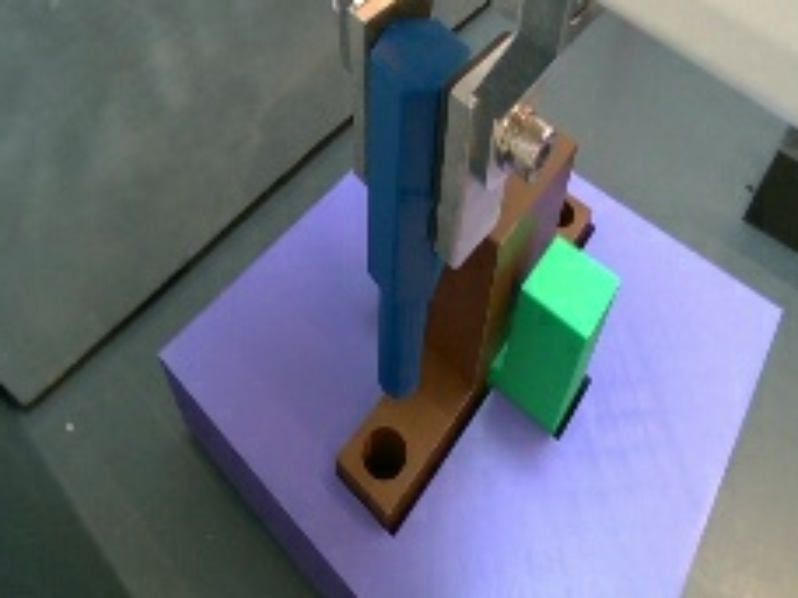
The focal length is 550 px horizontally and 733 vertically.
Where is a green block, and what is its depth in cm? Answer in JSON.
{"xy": [558, 316], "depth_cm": 21.4}
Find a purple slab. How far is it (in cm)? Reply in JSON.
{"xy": [530, 592], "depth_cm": 21.5}
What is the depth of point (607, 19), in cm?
54.0
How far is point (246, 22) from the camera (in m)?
0.390
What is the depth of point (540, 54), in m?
0.100
